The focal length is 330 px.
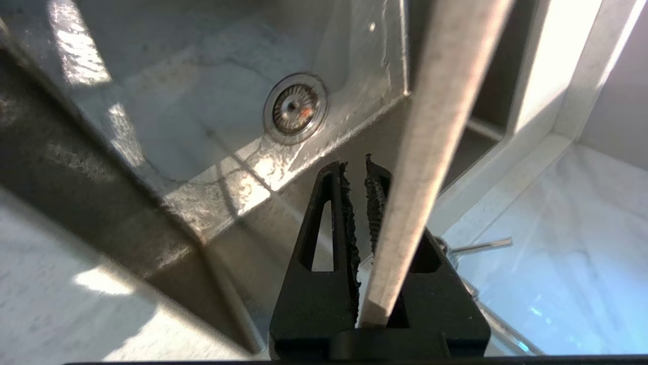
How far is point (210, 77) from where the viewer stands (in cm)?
39.9

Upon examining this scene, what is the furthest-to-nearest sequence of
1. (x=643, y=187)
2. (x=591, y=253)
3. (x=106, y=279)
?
(x=643, y=187)
(x=591, y=253)
(x=106, y=279)

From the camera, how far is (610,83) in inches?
20.99

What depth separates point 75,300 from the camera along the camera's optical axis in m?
0.195

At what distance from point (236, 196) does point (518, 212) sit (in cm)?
47.8

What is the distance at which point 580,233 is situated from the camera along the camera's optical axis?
50.8 centimetres

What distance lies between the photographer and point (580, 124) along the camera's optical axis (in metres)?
0.600

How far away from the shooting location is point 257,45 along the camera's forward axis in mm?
413

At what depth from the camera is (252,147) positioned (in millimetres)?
488

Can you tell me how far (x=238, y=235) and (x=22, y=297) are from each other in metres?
0.340

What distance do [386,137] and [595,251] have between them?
1.213ft

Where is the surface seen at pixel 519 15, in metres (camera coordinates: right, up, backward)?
(0.249, 0.211, -0.406)

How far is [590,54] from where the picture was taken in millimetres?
520

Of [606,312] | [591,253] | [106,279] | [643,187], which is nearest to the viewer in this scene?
[106,279]

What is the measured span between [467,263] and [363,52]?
375 millimetres

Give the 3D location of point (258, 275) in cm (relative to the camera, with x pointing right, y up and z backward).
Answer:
(-9.3, -13.4, -46.5)

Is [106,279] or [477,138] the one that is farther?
[477,138]

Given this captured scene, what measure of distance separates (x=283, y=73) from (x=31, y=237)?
0.358 metres

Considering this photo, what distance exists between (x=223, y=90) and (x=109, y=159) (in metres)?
0.155

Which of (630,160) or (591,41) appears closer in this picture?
(591,41)

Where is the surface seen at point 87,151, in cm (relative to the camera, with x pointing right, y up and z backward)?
(-25.1, 3.2, -34.4)

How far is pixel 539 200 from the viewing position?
0.563m

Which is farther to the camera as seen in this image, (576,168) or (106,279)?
(576,168)
